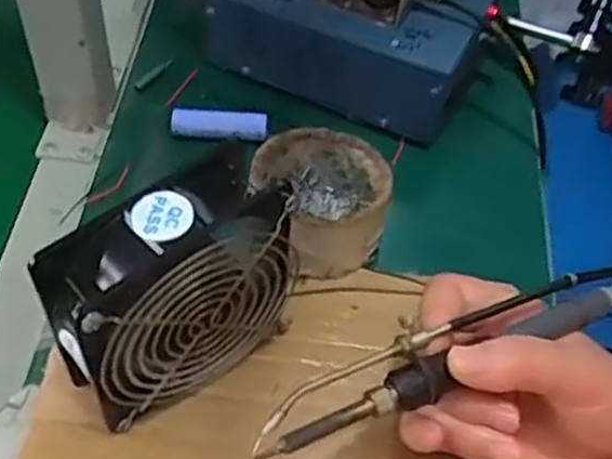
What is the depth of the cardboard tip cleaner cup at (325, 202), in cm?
48.3
